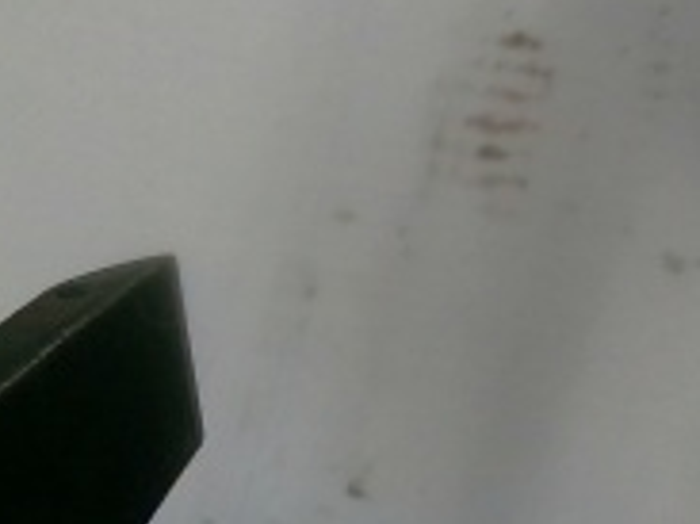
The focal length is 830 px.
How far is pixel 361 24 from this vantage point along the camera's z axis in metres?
0.331

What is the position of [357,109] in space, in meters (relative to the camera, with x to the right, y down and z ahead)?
(0.004, -0.059, 0.328)

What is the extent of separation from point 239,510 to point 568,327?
14.0 cm

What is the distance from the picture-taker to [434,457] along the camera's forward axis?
30.6 centimetres

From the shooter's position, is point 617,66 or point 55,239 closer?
point 617,66

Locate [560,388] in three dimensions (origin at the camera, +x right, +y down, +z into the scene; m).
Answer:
(0.077, 0.046, 0.297)

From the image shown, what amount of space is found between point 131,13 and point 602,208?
0.671 feet

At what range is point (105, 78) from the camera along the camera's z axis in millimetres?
357

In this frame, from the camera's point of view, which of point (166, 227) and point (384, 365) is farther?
point (166, 227)

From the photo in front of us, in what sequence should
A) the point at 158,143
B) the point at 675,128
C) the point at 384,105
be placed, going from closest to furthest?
the point at 675,128 < the point at 384,105 < the point at 158,143

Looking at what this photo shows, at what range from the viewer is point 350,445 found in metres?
0.315

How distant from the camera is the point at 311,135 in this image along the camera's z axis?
0.332 meters

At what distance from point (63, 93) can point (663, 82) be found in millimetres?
238

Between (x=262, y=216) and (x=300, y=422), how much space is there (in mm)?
80

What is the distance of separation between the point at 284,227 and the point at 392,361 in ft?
0.218

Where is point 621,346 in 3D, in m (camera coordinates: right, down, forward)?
(0.099, 0.031, 0.292)

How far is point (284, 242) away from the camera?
33.0 cm

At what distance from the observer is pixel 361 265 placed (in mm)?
321

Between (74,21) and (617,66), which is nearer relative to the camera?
(617,66)

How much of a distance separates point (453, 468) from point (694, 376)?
0.094 metres

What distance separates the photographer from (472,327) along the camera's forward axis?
30.8cm

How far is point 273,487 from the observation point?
32.1 cm

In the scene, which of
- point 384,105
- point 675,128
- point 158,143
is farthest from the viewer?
point 158,143
